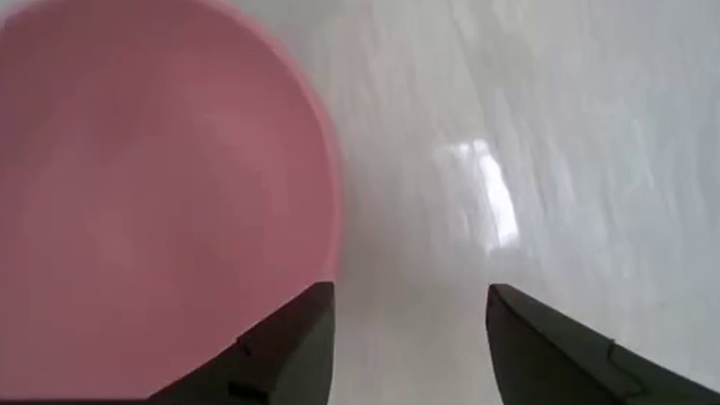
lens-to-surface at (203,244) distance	22.1 cm
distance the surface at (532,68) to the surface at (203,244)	17.8 cm
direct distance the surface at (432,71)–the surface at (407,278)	10.3 cm
